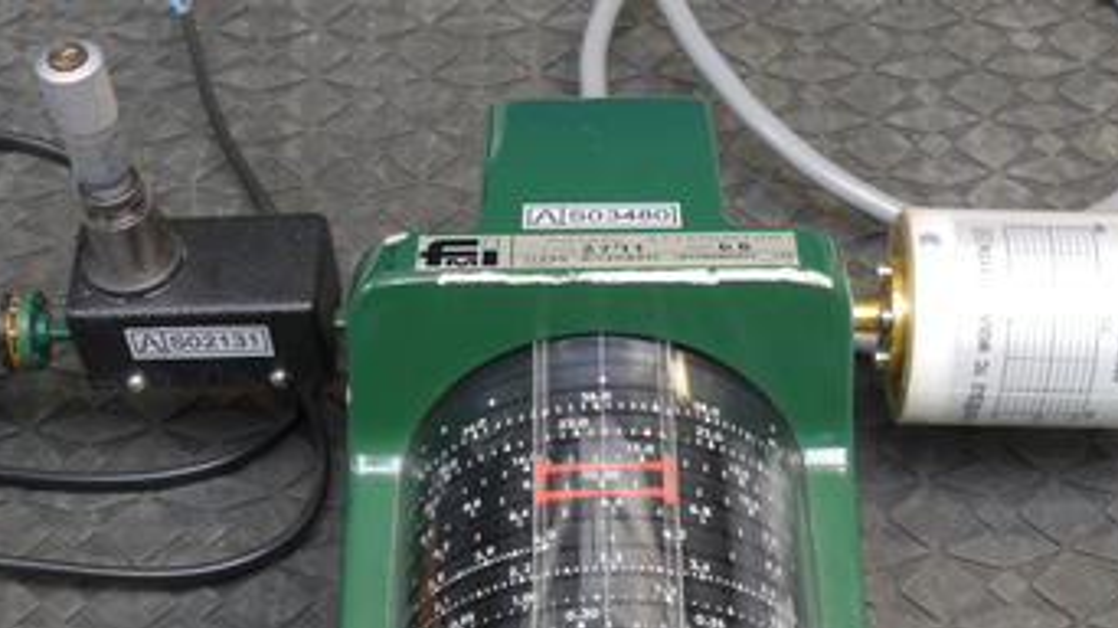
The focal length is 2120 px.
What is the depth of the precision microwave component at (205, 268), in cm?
49.4
